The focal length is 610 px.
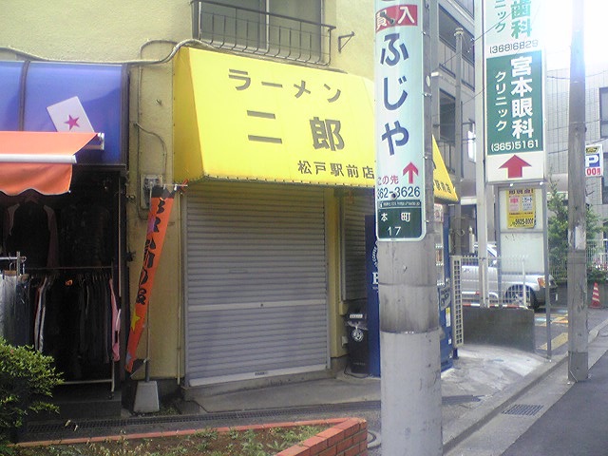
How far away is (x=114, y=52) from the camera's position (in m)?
8.05

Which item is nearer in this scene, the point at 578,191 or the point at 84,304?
the point at 84,304

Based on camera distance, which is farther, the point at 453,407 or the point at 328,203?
the point at 328,203

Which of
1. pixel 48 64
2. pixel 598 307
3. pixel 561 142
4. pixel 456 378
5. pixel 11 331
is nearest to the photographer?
pixel 11 331

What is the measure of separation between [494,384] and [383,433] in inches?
215

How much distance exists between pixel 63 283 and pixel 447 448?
5086 mm

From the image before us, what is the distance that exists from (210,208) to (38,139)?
2499mm

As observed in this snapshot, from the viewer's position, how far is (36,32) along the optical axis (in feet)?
25.8

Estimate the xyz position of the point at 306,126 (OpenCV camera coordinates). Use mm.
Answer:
(33, -1392, 8383)

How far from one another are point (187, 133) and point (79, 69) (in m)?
1.49

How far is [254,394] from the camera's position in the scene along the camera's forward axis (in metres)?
8.23

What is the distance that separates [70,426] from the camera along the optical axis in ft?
22.5

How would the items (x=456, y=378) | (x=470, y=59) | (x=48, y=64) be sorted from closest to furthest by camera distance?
(x=48, y=64), (x=456, y=378), (x=470, y=59)

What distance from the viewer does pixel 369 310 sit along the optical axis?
902 centimetres

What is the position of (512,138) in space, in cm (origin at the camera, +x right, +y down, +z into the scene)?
(386, -166, 1127)

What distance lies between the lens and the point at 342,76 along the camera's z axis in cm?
930

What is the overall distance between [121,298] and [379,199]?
458 cm

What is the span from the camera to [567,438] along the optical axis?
664 centimetres

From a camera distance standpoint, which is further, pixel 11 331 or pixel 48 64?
pixel 48 64

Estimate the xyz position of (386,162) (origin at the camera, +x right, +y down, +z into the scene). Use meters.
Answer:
(0.55, -0.43, 4.05)

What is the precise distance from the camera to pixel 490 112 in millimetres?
11539

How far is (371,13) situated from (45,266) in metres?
6.46

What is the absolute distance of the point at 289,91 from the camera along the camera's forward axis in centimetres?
855
